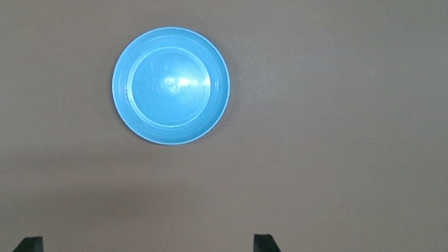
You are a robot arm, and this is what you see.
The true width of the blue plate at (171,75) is 19.8 cm.
